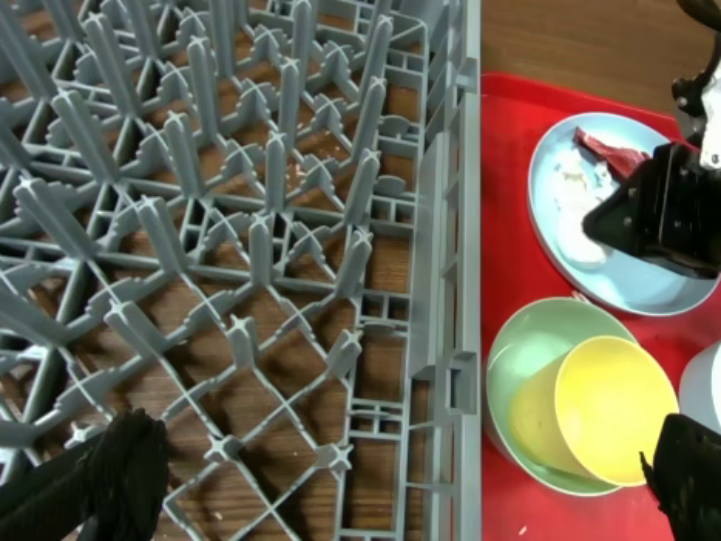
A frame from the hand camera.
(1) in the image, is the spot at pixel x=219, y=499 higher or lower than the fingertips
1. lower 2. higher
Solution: 1
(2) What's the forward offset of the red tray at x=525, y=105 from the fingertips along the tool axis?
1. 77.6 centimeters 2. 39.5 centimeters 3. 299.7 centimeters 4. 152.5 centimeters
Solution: 2
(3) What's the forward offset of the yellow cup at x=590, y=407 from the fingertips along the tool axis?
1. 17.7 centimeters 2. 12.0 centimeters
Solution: 1
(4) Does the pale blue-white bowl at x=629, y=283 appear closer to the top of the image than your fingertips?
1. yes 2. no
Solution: 1
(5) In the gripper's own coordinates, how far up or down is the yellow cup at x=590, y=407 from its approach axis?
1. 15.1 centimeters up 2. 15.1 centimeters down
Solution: 2
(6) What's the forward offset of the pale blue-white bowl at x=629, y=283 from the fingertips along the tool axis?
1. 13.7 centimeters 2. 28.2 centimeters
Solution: 2
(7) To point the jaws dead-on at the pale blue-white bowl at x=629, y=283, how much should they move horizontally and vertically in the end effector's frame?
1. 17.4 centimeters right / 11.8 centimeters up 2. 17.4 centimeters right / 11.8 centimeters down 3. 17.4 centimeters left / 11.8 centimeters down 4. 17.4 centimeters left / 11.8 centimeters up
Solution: 2
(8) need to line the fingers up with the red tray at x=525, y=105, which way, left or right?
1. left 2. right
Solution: 2
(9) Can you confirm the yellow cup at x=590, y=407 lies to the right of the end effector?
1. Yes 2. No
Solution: 1
